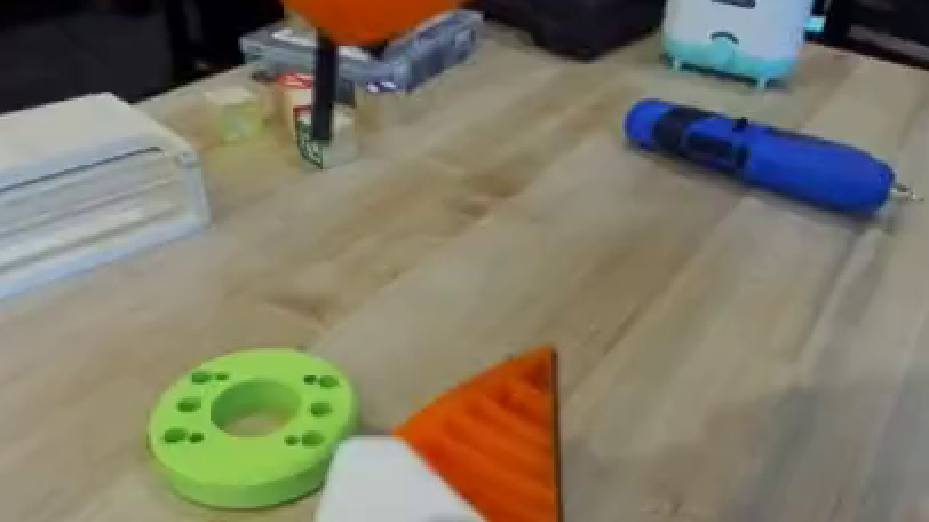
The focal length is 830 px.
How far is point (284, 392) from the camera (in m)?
0.387
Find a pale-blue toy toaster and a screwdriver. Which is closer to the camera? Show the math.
Pale-blue toy toaster: at (737, 10), depth ≈ 75.9 cm
Screwdriver: at (813, 170), depth ≈ 58.9 cm
Compare the depths: 58.9 < 75.9
Closer: screwdriver
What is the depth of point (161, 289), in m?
0.467
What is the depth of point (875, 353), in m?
0.477
